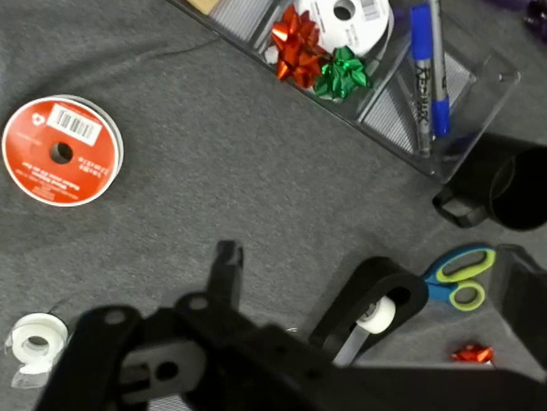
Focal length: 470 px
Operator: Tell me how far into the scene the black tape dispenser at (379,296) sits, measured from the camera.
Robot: about 48.7 centimeters
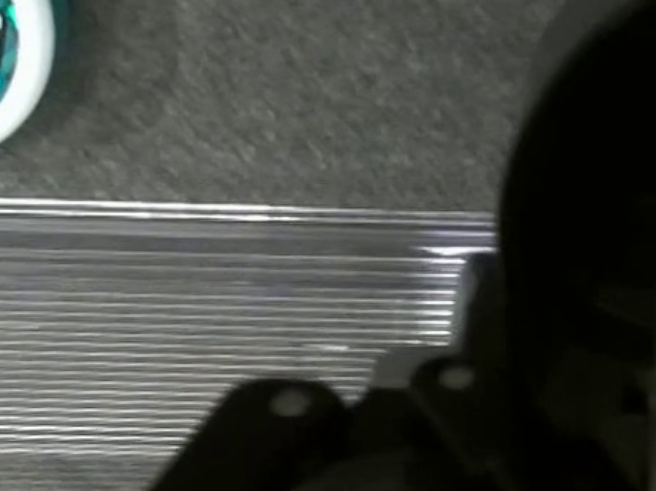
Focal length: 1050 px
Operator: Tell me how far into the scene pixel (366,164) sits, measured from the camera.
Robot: about 27.2 centimeters
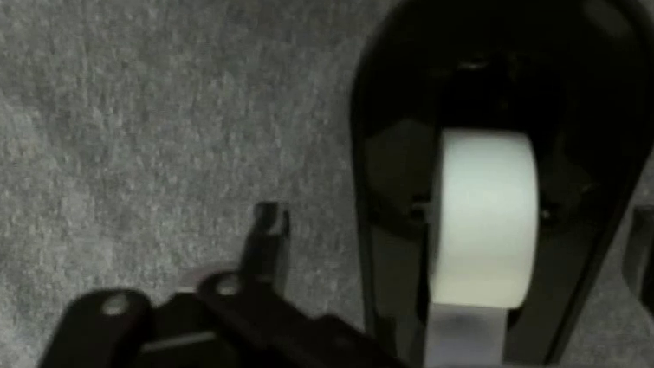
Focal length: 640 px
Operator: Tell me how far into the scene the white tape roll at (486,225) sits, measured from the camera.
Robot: about 15.3 centimeters
